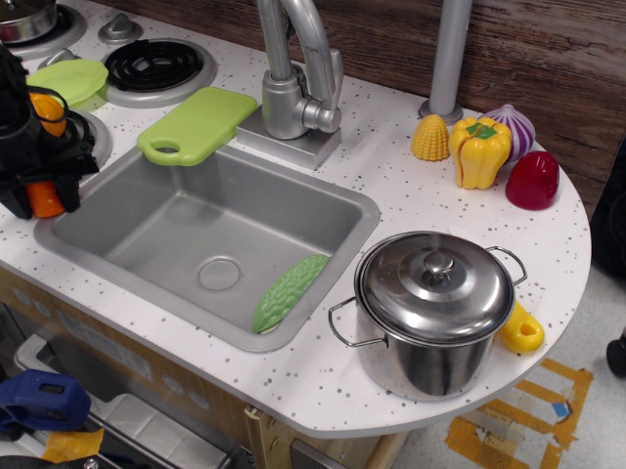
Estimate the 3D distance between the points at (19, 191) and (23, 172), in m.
0.04
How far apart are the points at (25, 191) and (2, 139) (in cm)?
10.5
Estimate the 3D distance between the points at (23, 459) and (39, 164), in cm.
26.6
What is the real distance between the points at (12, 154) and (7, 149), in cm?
0.6
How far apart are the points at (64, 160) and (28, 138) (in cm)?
3.6
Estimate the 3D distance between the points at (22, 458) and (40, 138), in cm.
28.3
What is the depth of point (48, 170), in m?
0.49
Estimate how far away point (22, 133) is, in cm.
43.0
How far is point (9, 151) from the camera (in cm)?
44.8
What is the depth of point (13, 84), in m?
0.40
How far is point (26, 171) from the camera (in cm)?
46.6
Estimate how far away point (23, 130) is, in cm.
43.0
